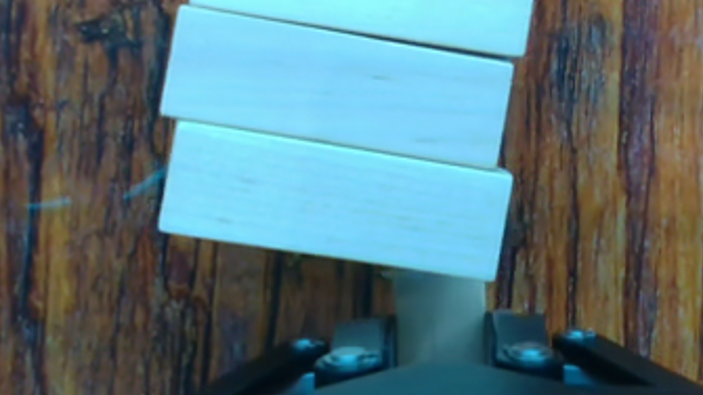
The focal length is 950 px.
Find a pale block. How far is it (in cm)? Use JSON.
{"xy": [269, 192], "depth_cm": 21.0}
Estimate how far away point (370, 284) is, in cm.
30.0
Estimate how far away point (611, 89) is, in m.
0.306
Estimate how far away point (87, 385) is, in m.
0.293
